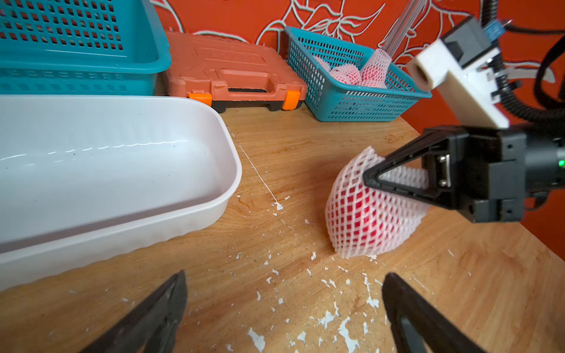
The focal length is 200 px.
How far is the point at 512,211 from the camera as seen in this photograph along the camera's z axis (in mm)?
155

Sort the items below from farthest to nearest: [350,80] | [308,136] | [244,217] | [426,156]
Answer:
1. [350,80]
2. [308,136]
3. [244,217]
4. [426,156]

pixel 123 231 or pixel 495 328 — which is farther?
pixel 495 328

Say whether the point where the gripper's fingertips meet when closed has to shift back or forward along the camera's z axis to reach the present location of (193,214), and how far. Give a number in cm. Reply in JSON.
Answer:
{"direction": "forward", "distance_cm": 8.2}

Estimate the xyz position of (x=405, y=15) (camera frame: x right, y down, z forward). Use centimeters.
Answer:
(38.9, -47.4, 64.5)

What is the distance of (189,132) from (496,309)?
0.500m

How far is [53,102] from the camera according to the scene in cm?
19.7

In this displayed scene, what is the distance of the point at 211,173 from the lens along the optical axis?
274 mm

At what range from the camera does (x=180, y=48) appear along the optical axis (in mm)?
359

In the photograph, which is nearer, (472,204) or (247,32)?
(472,204)

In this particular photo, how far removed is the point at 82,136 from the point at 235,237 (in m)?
0.207

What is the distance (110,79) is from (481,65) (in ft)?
1.142

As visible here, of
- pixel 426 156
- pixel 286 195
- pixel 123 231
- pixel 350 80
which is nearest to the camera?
pixel 123 231

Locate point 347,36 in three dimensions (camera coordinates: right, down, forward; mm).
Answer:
(191, -388, 613)

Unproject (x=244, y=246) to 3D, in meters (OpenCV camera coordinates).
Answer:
(-0.048, 0.082, 0.229)

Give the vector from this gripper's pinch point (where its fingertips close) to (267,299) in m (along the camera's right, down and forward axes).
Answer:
(-0.019, 0.073, 0.108)

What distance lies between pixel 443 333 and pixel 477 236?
0.445 m

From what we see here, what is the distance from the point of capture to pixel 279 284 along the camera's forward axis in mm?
216

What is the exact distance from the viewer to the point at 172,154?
10.81 inches

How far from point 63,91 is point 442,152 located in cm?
37.0

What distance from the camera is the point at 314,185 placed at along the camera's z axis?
0.326m

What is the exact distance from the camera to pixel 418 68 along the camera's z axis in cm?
17.6

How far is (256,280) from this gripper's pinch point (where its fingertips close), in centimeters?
13.4

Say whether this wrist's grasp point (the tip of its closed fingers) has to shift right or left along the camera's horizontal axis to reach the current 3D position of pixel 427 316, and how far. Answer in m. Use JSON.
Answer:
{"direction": "right", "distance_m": 0.048}

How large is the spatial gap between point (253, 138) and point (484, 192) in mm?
300

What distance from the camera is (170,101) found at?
0.251 metres

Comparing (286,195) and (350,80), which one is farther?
(350,80)
